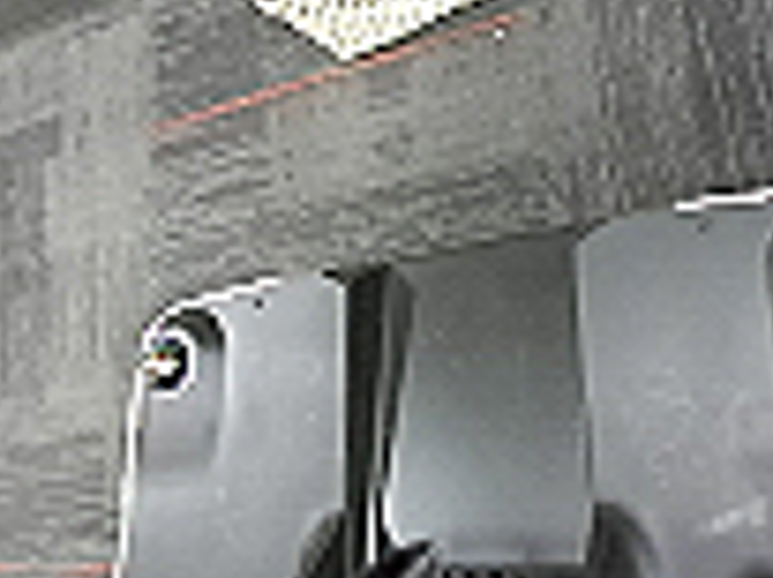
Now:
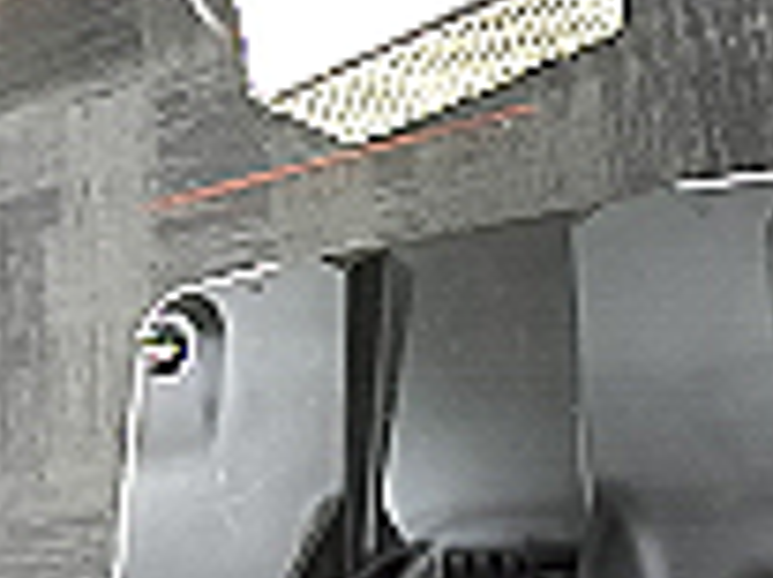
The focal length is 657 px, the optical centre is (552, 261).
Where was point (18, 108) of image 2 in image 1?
[18, 45]
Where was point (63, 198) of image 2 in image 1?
[63, 129]
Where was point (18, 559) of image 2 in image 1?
[19, 481]
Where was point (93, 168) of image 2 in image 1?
[93, 98]
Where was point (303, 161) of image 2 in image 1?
[297, 77]
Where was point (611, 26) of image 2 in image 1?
out of view
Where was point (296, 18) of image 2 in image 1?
out of view
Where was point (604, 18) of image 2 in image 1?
out of view
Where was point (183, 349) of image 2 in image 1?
moved
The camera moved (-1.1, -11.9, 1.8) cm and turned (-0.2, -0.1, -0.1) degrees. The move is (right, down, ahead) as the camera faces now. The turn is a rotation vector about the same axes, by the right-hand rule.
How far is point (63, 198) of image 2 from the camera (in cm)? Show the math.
Match in image 1: (63, 129)
Lens distortion: small
Corrected for the turn = (63, 129) rotated by (0.2, 0.1, 0.1) degrees = (65, 126)
Shift in y = 126 − 198 = -72 px
Pixels from centre = 126 − 261 = -135 px
Depth = (focal length × move down − pixels from centre × move ahead) / shift = (657 × (-11.9) − (-135) × 1.8) / (-72) = (-7818.3 − (-243)) / (-72) = -7575.3 / (-72) = 105.2 cm
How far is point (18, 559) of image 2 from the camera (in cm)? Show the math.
Match in image 1: (19, 481)
Lens distortion: small
Corrected for the turn = (19, 481) rotated by (0.2, 0.1, 0.1) degrees = (21, 477)
Shift in y = 477 − 559 = -82 px
Pixels from centre = 477 − 261 = 216 px
Depth = (focal length × move down − pixels from centre × move ahead) / shift = (657 × (-11.9) − 216 × 1.8) / (-82) = (-7818.3 − 388.8) / (-82) = -8207.1 / (-82) = 100.1 cm
